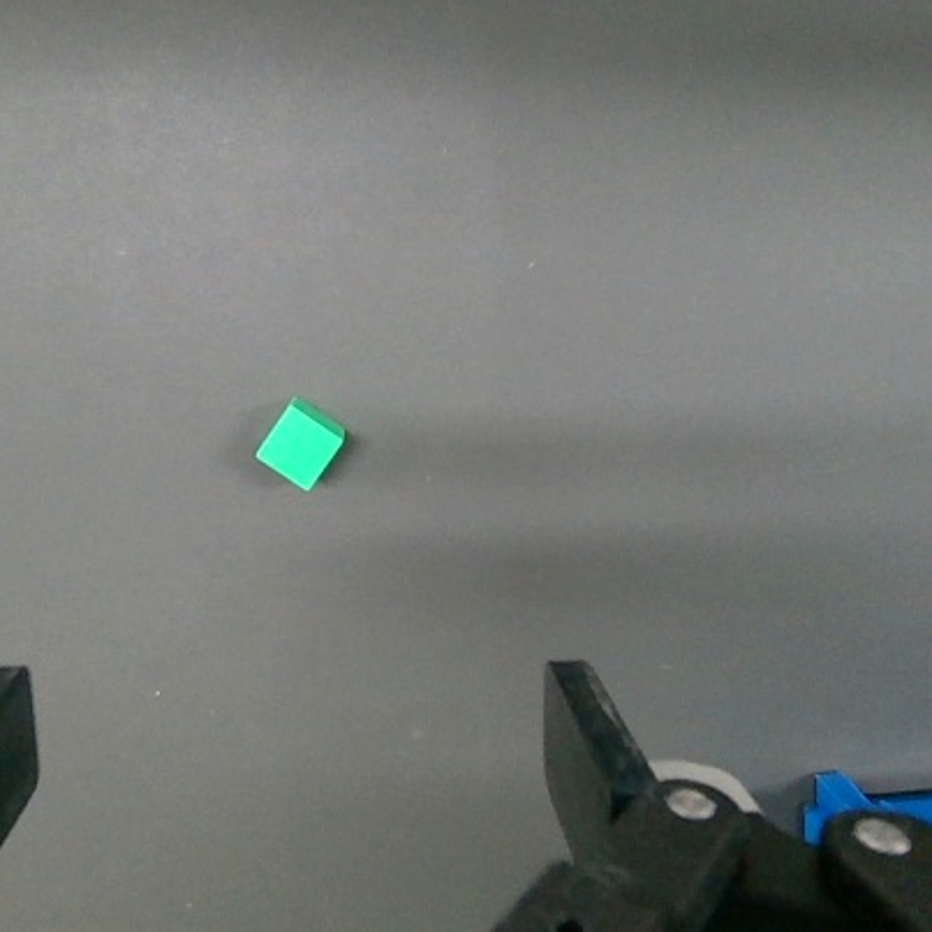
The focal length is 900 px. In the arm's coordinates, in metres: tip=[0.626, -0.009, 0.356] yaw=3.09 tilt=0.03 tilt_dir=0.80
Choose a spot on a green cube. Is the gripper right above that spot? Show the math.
Green cube: pixel (304, 440)
Spot straight below the gripper: (343, 430)
Error right in the image ≈ -0.022 m
Error up in the image ≈ -0.004 m
Image right, in the arm's axes = (cos(yaw), sin(yaw)) = (cos(3.09), sin(3.09)) = (-0.999, 0.052)
Image up, in the arm's axes = (-sin(yaw), cos(yaw)) = (-0.052, -0.999)
Move = error right × image right + error up × image up = -0.022 × (-0.999, 0.052) + (-0.004) × (-0.052, -0.999) = (0.022, 0.003) m
New position = tip + move = (0.626, -0.009) + (0.022, 0.003) = (0.648, -0.006) m
Length of the move = √(0.022² + 0.003²) = 0.022 m
Lined up (within 0.02 m)? 0.022 ≥ 0.02, so no
